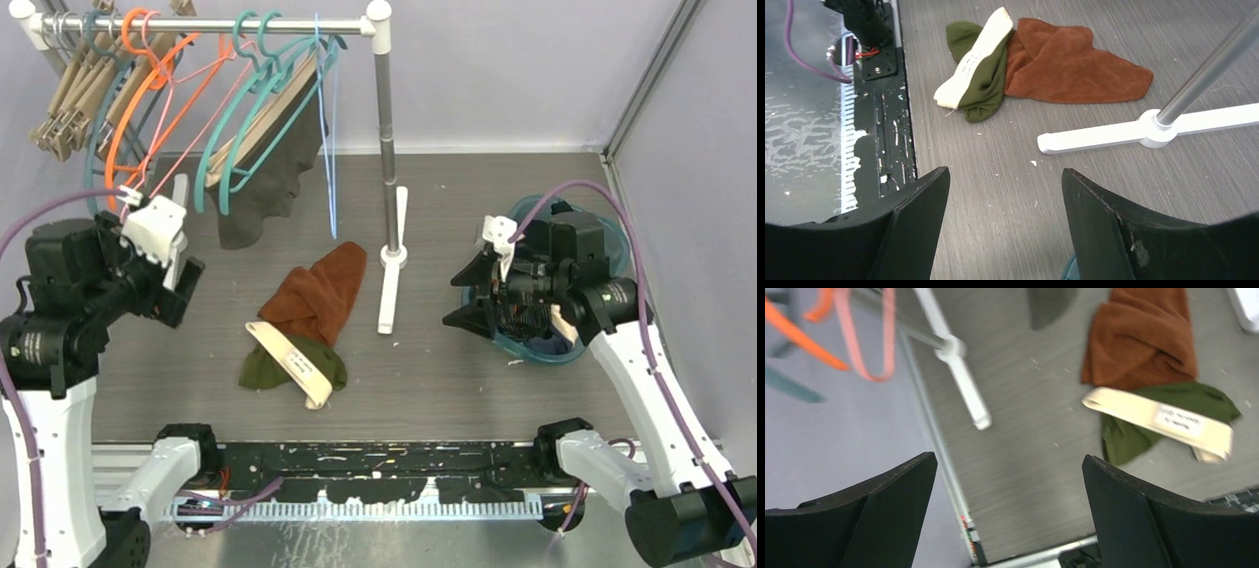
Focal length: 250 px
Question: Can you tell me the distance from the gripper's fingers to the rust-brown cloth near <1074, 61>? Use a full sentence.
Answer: Distance from the claw tips to the rust-brown cloth near <1074, 61> is estimated at 33.2 cm.

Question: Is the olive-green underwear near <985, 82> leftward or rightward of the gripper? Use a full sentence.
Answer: The side of the gripper that the olive-green underwear near <985, 82> is on is the left.

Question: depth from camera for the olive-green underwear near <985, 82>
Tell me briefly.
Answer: The olive-green underwear near <985, 82> sits 41.1 cm from the camera.

